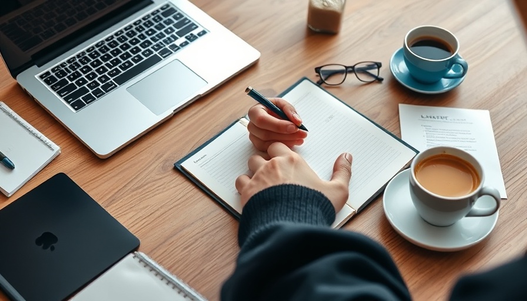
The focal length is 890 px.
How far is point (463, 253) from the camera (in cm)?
116.0
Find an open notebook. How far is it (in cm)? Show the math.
Position in the image: (315, 150)
Endpoints: (176, 163), (414, 149)
Apparent span = √((414 − 176)² + (163 − 149)²) = 238 px
Real span ≈ 33.9 cm
Depth = focal length × real span ÷ apparent span = 890 × 33.9 ÷ 238 = 126.8 cm
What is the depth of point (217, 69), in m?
1.367
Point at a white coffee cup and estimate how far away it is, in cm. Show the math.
Position in the image: (448, 187)
Endpoints: (410, 165), (495, 212)
Apparent span = √((495 − 410)² + (212 − 165)²) = 97 px
Real span ≈ 12.6 cm
Depth = focal length × real span ÷ apparent span = 890 × 12.6 ÷ 97 = 115.6 cm
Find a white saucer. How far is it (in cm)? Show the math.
Position in the image: (426, 230)
Endpoints: (382, 202), (481, 240)
Apparent span = √((481 − 382)² + (240 − 202)²) = 106 px
Real span ≈ 14.0 cm
Depth = focal length × real span ÷ apparent span = 890 × 14.0 ÷ 106 = 117.5 cm
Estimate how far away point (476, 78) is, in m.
1.368
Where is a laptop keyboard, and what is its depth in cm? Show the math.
Position in the image: (120, 56)
Endpoints: (53, 90), (191, 19)
Apparent span = √((191 − 53)² + (90 − 19)²) = 155 px
Real span ≈ 23.9 cm
Depth = focal length × real span ÷ apparent span = 890 × 23.9 ÷ 155 = 137.2 cm
